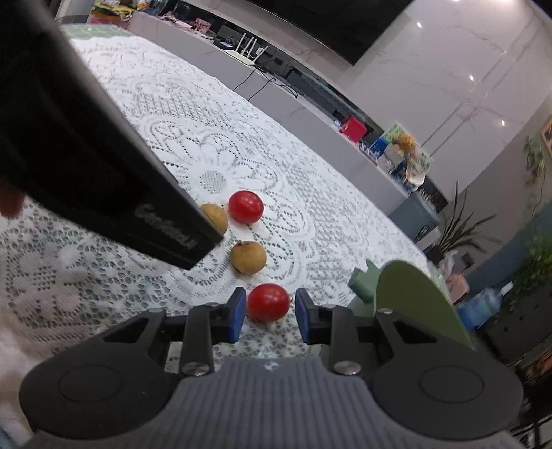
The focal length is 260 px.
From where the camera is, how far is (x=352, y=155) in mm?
1454

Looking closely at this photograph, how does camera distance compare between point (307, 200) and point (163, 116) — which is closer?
point (163, 116)

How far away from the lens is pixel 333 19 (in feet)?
3.791

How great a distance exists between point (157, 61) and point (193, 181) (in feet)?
1.184

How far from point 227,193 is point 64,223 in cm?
16.1

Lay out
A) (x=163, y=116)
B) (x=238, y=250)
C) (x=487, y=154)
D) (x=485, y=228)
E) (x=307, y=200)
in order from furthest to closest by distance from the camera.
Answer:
(x=485, y=228) > (x=487, y=154) > (x=307, y=200) > (x=163, y=116) > (x=238, y=250)

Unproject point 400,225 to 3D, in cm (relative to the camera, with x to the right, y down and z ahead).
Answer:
(75.1, -4.3, 138.3)

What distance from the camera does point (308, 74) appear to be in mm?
1516

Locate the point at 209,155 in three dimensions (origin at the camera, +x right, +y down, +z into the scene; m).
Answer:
(-0.071, -0.088, 0.280)

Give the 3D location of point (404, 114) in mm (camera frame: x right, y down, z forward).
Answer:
(886, -789, 1440)

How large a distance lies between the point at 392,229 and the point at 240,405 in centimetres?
53.7

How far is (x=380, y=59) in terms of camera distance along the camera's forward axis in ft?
4.197

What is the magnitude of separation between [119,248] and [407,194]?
67.16 inches

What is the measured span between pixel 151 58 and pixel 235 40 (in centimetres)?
141.0

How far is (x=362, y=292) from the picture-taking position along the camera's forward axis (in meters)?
0.137

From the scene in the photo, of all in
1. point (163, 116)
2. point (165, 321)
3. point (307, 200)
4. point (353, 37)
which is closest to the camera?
point (165, 321)

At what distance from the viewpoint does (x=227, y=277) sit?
0.192 metres

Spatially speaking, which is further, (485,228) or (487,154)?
(485,228)

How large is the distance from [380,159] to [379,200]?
26.9 centimetres

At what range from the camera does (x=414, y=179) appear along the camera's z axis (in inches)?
61.25

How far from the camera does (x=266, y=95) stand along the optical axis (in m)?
1.394

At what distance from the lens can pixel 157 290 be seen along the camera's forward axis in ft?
0.497

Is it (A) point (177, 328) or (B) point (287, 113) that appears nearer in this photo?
(A) point (177, 328)
